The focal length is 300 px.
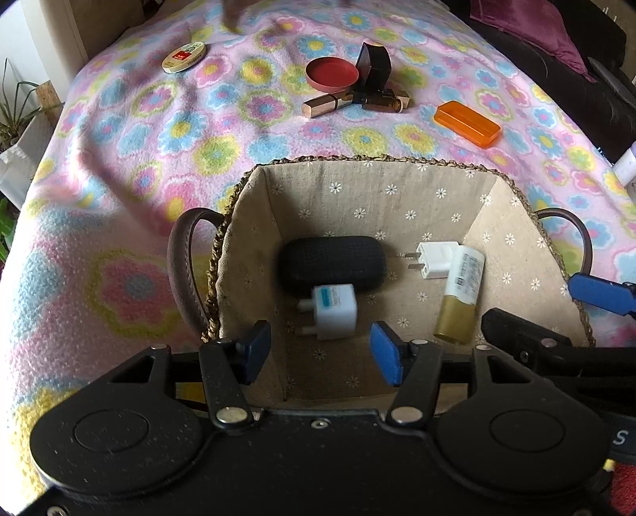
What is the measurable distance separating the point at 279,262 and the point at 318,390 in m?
0.10

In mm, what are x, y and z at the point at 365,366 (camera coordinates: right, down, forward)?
(34, 82, 215)

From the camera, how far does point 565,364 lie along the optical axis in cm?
7.3

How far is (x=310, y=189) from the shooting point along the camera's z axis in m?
0.23

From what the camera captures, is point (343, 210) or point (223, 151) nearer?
point (343, 210)

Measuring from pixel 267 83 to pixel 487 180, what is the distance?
301 millimetres

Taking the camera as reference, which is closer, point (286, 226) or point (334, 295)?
point (334, 295)

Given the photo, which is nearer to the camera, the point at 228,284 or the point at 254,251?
the point at 228,284

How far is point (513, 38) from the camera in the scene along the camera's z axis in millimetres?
708

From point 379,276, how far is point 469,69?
1.466 ft

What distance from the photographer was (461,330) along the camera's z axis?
0.22 meters

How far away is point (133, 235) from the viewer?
0.20m

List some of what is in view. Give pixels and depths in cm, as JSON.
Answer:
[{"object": "white plug adapter", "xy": [334, 312], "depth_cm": 20.2}, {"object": "orange box", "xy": [467, 124], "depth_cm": 32.4}, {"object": "flowered blanket", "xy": [119, 167], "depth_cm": 27.0}, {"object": "red round lid", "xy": [332, 74], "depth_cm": 36.6}, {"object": "gold cap", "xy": [456, 319], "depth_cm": 22.0}, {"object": "darker tube", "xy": [384, 103], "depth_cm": 33.7}]

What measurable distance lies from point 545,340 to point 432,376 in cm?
5.7

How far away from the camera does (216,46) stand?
35.7cm

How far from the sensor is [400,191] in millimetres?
238

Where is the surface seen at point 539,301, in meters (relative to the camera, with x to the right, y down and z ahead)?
(0.166, 0.033, 0.181)

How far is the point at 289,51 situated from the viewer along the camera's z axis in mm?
368
